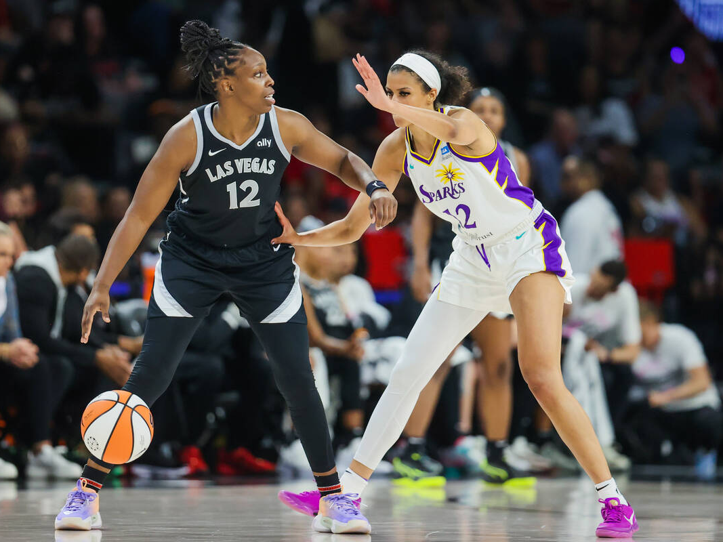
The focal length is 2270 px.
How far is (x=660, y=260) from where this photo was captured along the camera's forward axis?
21834 mm

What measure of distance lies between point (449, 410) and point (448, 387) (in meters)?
0.36

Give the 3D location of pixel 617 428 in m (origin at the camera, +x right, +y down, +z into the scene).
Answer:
(2.17, 1.34, 19.30)

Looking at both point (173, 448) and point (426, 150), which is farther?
point (173, 448)

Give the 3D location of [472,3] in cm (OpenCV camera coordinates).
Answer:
(133, -321, 2724)

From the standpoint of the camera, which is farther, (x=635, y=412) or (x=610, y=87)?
(x=610, y=87)

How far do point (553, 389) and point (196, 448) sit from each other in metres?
6.74

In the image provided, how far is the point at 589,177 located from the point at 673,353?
1.70m

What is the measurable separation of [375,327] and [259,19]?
23.3ft

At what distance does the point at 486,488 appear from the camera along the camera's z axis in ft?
46.3

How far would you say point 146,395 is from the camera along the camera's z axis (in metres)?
9.06

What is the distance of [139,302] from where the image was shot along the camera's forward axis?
16.0 metres

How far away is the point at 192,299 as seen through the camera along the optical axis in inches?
361

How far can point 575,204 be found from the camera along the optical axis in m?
19.3

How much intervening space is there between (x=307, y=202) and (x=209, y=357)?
5317 millimetres

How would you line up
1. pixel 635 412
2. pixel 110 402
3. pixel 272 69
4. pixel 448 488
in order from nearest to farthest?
pixel 110 402, pixel 448 488, pixel 635 412, pixel 272 69

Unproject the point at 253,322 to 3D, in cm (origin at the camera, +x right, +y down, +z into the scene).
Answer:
(-45, 21, 935)

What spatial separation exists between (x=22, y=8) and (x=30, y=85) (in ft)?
7.40

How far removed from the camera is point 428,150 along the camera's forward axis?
32.3 feet

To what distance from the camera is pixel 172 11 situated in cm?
2430

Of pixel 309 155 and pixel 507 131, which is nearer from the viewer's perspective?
pixel 309 155

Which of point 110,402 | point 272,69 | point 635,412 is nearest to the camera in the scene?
point 110,402

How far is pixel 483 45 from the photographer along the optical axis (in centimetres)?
2637
